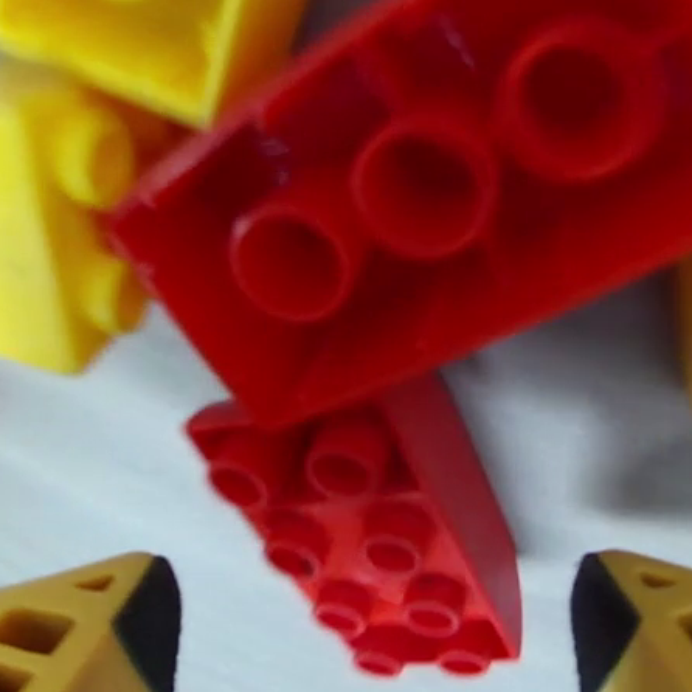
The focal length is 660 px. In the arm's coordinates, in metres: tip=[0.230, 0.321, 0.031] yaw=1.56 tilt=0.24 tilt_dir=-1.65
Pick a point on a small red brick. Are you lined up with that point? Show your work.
Small red brick: at (384, 534)
Spot straight below the gripper: (401, 592)
Error right in the image: about -0.001 m
Error up in the image: about 0.019 m
Image right, in the arm's axes = (cos(yaw), sin(yaw)) = (cos(1.56), sin(1.56)) = (0.011, 1.000)
Image up, in the arm's axes = (-sin(yaw), cos(yaw)) = (-1.000, 0.011)
Move = error right * image right + error up * image up = -0.001 * (0.011, 1.000) + 0.019 * (-1.000, 0.011) = (-0.019, -0.001) m
Target = tip + move = (0.230, 0.321) + (-0.019, -0.001) = (0.211, 0.320) m
Length of the move = sqrt((-0.019)^2 + (-0.001)^2) = 0.019 m
Lined up (within 0.02 m)? 0.019 < 0.02, so yes
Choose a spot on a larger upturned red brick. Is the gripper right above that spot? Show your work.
Larger upturned red brick: at (455, 129)
Spot straight below the gripper: (401, 592)
Error right in the image: about 0.005 m
Error up in the image: about 0.070 m
Image right, in the arm's axes = (cos(yaw), sin(yaw)) = (cos(1.56), sin(1.56)) = (0.011, 1.000)
Image up, in the arm's axes = (-sin(yaw), cos(yaw)) = (-1.000, 0.011)
Move = error right * image right + error up * image up = 0.005 * (0.011, 1.000) + 0.070 * (-1.000, 0.011) = (-0.070, 0.006) m
Target = tip + move = (0.230, 0.321) + (-0.070, 0.006) = (0.160, 0.327) m
Length of the move = sqrt((-0.070)^2 + 0.006^2) = 0.070 m
Lined up (within 0.02 m)? 0.070 >= 0.02, so no
